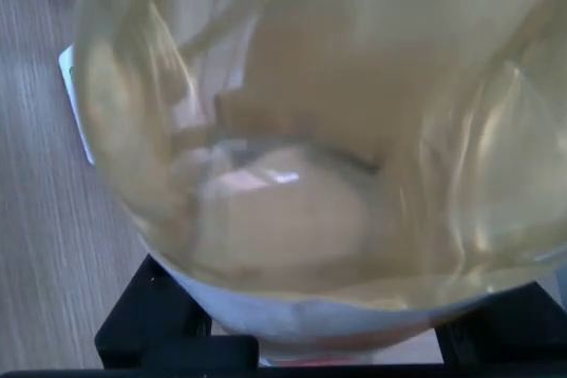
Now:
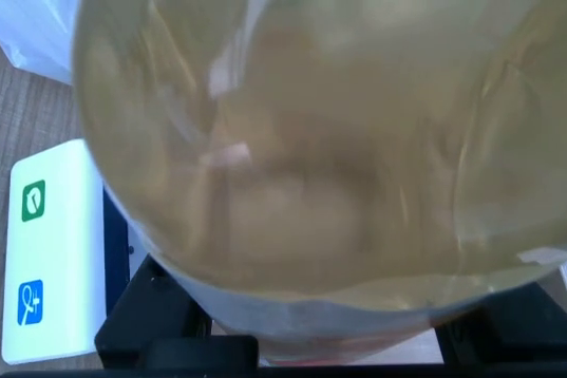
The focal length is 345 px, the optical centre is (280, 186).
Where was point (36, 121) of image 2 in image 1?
[61, 25]
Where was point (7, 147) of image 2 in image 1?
[51, 44]
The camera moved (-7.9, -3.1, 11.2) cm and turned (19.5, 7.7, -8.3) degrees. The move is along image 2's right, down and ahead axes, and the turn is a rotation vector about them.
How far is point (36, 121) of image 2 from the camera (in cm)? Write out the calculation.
In image 1: (61, 25)
Lens distortion: small
Corrected for the turn = (61, 25) rotated by (-19.5, -7.7, 8.3) degrees = (37, 113)
Disparity in y = 113 - 121 = -8 px, too small to triangulate
Depth by eye ≈ 18.9 cm
